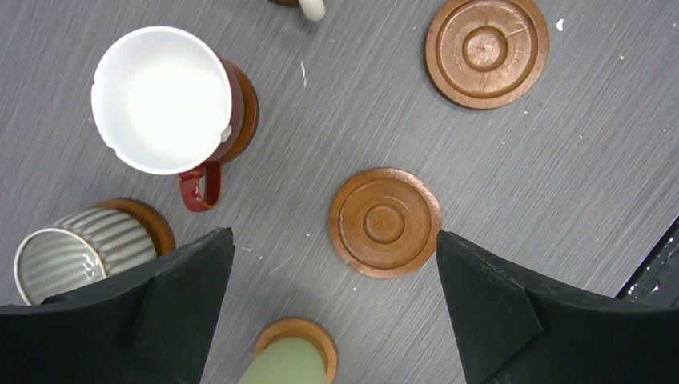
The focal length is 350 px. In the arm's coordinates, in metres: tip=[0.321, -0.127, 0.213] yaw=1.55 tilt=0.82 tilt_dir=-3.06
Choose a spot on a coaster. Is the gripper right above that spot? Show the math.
Coaster: pixel (385, 210)
Going straight down, the gripper lands at: (357, 200)
Error right in the picture ≈ 0.027 m
Error up in the picture ≈ -0.009 m
Picture right, in the arm's axes = (cos(yaw), sin(yaw)) = (cos(1.55), sin(1.55)) = (0.021, 1.000)
Picture up, in the arm's axes = (-sin(yaw), cos(yaw)) = (-1.000, 0.021)
Move = error right × picture right + error up × picture up = 0.027 × (0.021, 1.000) + (-0.009) × (-1.000, 0.021) = (0.010, 0.027) m
New position = tip + move = (0.321, -0.127) + (0.010, 0.027) = (0.331, -0.100) m
Length of the move = √(0.010² + 0.027²) = 0.029 m
Lined up (within 0.02 m)? 0.029 ≥ 0.02, so no
